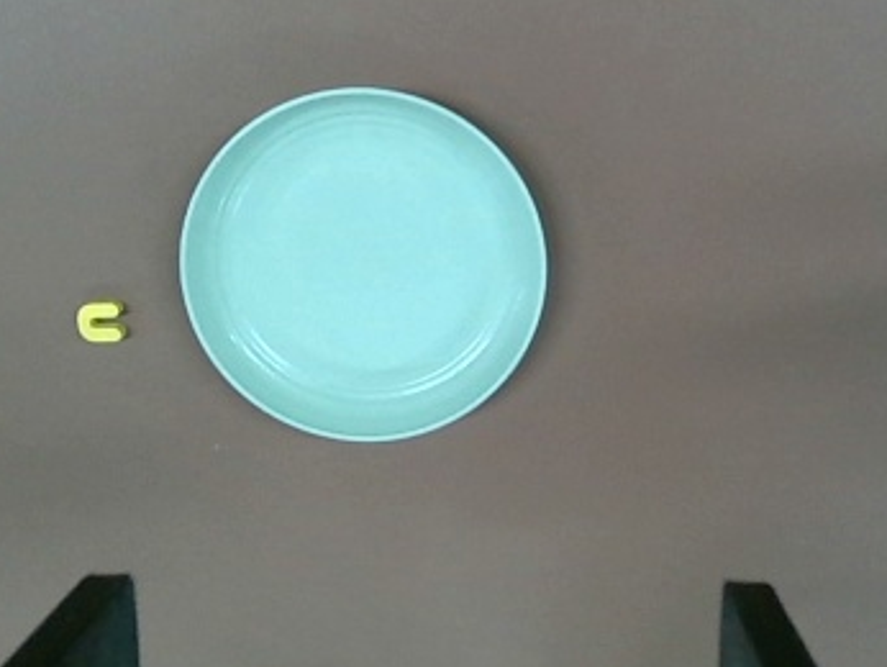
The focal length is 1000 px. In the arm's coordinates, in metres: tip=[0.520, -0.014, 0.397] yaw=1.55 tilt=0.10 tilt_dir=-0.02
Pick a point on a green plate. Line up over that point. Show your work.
Green plate: at (360, 265)
Where the gripper would land: (476, 200)
Offset right in the picture ~ -0.065 m
Offset up in the picture ~ -0.038 m
Picture right, in the arm's axes = (cos(yaw), sin(yaw)) = (cos(1.55), sin(1.55)) = (0.021, 1.000)
Picture up, in the arm's axes = (-sin(yaw), cos(yaw)) = (-1.000, 0.021)
Move = offset right * picture right + offset up * picture up = -0.065 * (0.021, 1.000) + (-0.038) * (-1.000, 0.021) = (0.037, -0.066) m
Goal = tip + move = (0.520, -0.014) + (0.037, -0.066) = (0.557, -0.080) m
Distance to move = sqrt(0.037**2 + (-0.066)**2) = 0.076 m
Lined up to begin with (within 0.02 m)? 0.076 >= 0.02, so no
